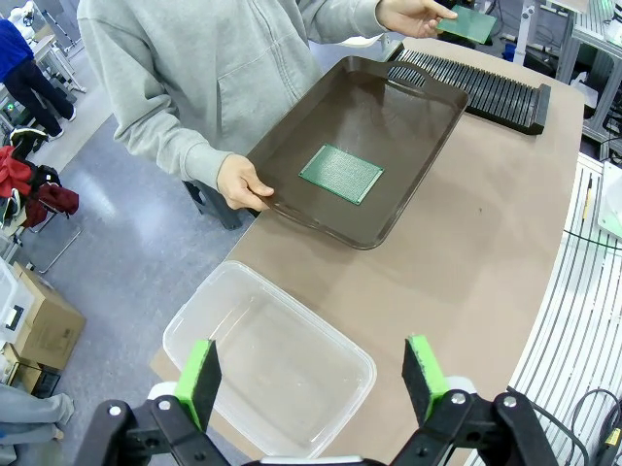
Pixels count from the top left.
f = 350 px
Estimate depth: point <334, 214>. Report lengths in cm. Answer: around 54.6 cm
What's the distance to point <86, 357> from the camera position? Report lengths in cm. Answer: around 163.6 cm
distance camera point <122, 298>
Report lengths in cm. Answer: around 177.3 cm
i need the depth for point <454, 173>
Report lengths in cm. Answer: around 70.2 cm
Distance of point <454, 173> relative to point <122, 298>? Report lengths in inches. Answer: around 71.2 in
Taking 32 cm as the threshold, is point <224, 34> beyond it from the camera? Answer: yes
